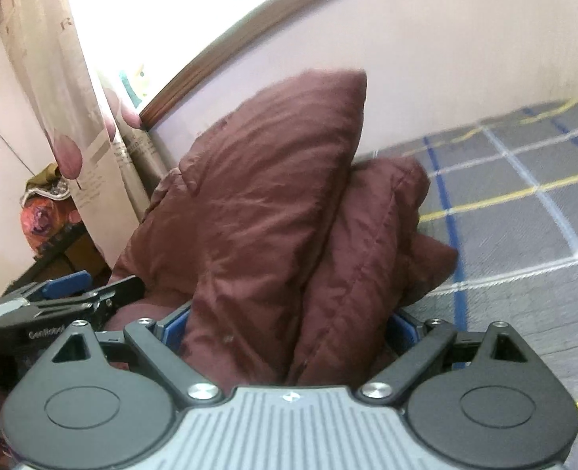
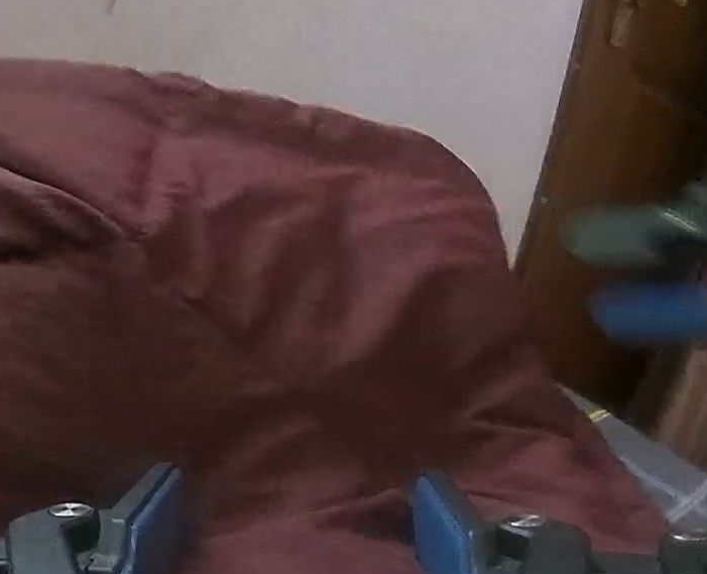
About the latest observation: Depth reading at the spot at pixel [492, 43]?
Roughly 83.2 cm.
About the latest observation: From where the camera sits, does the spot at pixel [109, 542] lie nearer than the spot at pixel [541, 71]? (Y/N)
Y
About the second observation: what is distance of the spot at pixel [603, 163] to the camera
Roughly 109.9 cm.
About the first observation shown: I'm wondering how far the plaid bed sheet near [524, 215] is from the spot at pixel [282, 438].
About 27.5 cm apart.
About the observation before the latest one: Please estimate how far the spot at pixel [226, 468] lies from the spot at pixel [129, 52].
Estimated: 130.4 cm.
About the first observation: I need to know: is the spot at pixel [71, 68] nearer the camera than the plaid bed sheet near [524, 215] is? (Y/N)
N
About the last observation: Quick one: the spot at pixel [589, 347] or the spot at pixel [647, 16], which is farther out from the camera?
Looks like the spot at pixel [589, 347].
